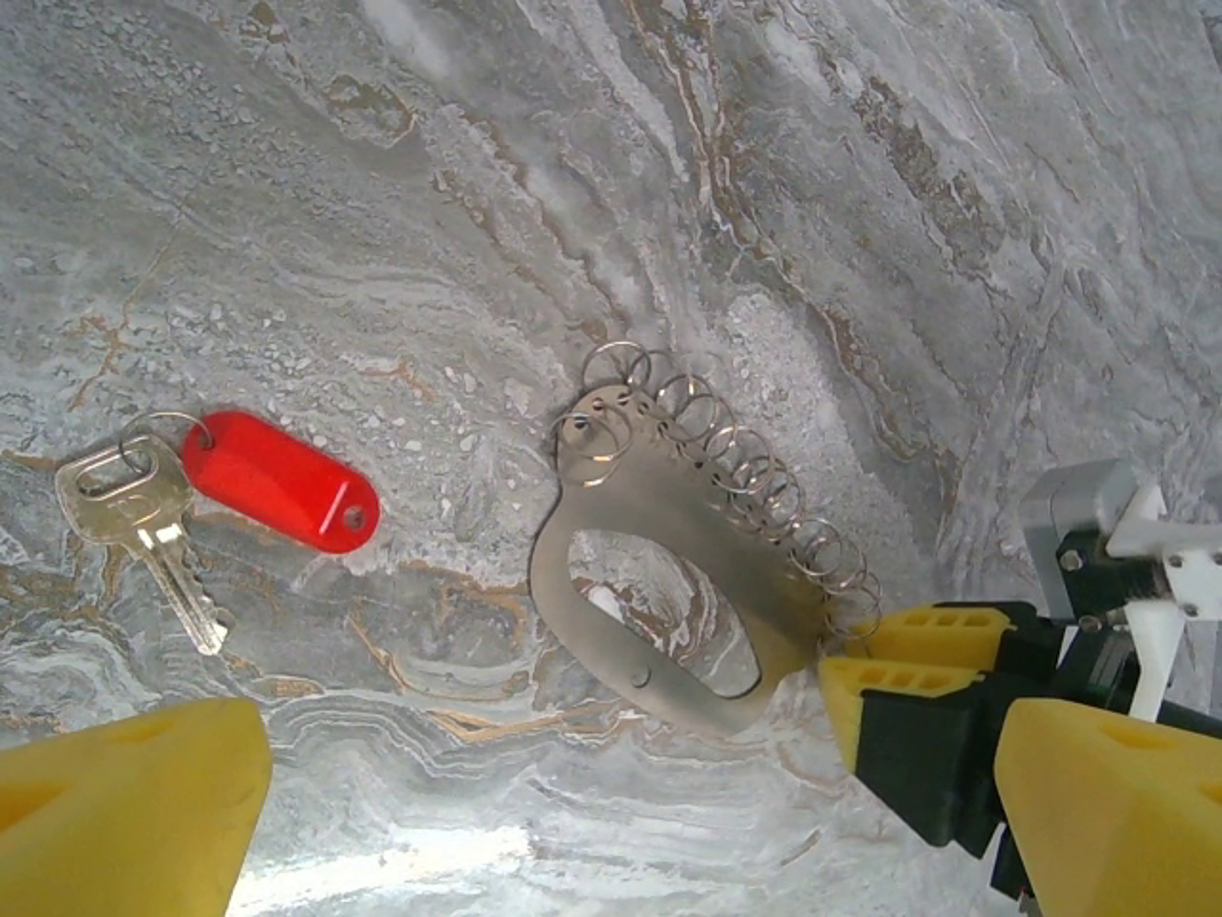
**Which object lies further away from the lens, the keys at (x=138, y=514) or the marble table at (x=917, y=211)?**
the marble table

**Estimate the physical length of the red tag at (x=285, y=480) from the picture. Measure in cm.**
5.0 centimeters

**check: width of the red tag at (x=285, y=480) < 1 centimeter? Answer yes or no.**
no

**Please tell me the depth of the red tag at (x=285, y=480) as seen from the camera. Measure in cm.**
18.1 centimeters

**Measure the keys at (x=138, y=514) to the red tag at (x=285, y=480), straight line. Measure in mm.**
32 millimeters

